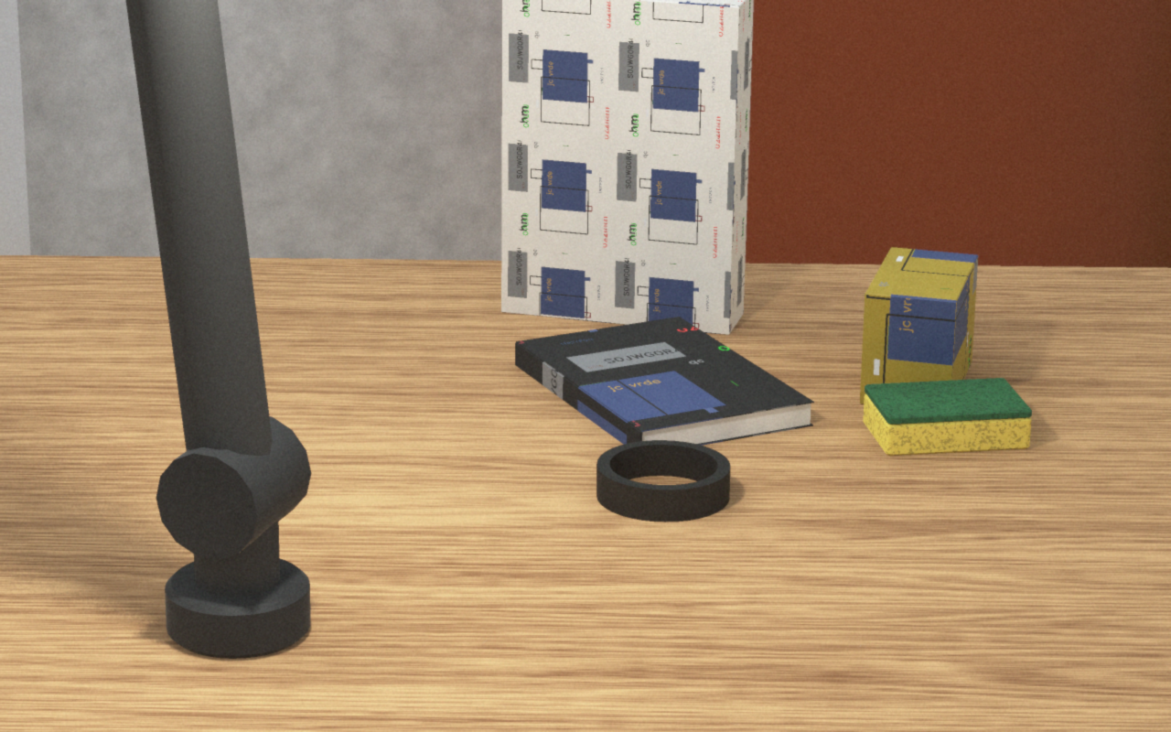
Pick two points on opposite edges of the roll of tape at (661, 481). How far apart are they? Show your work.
True size ≈ 9.2 cm
Edge pixels: (596, 481), (729, 481)
Apparent size = 729 − 596 = 133 px
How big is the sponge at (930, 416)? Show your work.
True size ≈ 12.5 cm
Edge pixels: (863, 420), (1031, 412)
Apparent size = √((1031 − 863)² + (420 − 412)²) = 168 px
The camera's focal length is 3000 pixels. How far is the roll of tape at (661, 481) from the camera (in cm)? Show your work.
Distance = focal length × true size / apparent size = 3000 × 9.2 / 133 = 207.5 cm
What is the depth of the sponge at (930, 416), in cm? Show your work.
Distance = focal length × true size / apparent size = 3000 × 12.5 / 168 = 223.2 cm
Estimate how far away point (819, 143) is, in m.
4.379
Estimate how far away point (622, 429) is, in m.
2.201
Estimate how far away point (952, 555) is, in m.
2.018
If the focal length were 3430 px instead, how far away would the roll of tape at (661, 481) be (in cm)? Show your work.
Distance = focal length × true size / apparent size = 3430 × 9.2 / 133 = 237.3 cm
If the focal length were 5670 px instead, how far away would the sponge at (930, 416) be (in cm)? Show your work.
Distance = focal length × true size / apparent size = 5670 × 12.5 / 168 = 421.9 cm
